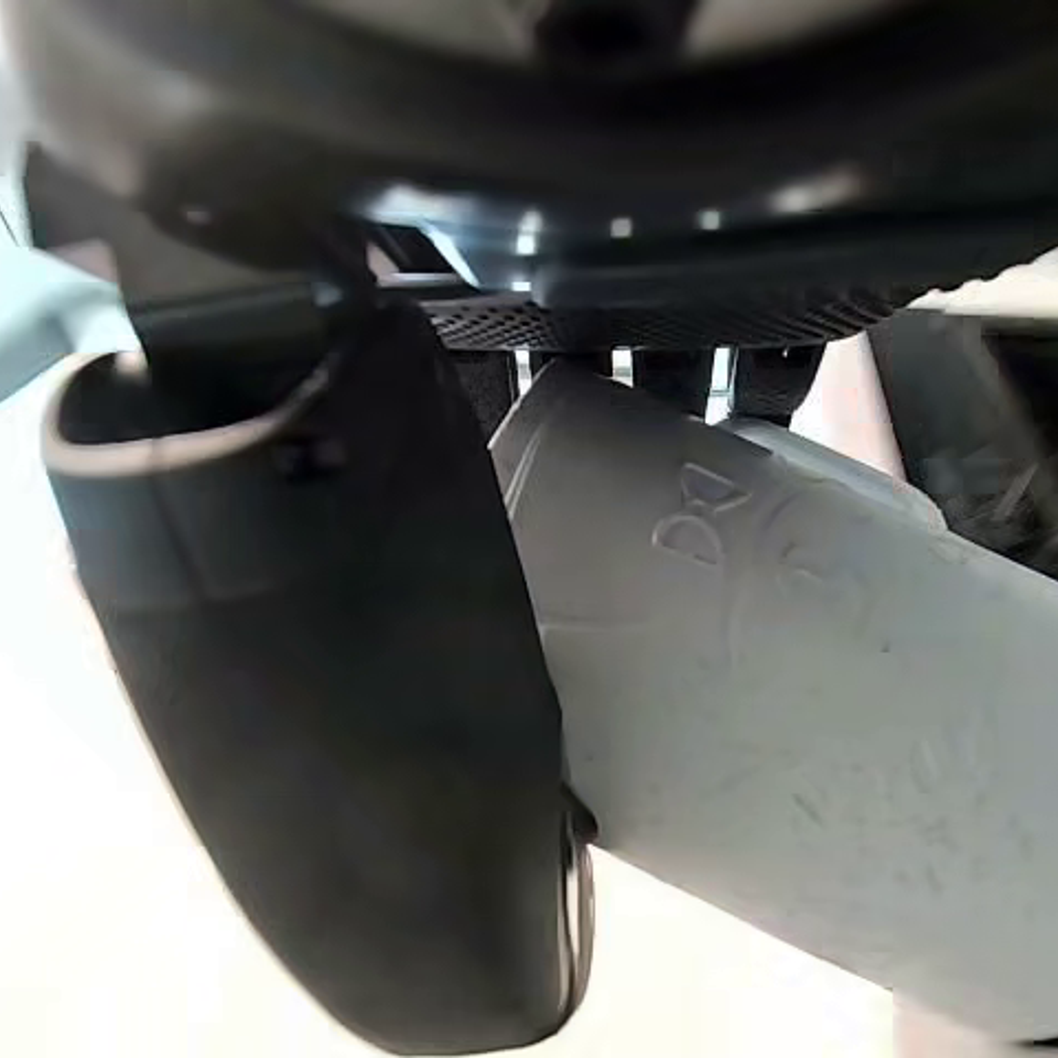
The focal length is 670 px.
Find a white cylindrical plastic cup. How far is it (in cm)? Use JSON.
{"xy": [862, 732], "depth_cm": 7.6}
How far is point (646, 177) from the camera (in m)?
0.04
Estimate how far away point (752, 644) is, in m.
0.08
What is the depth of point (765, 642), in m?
0.08
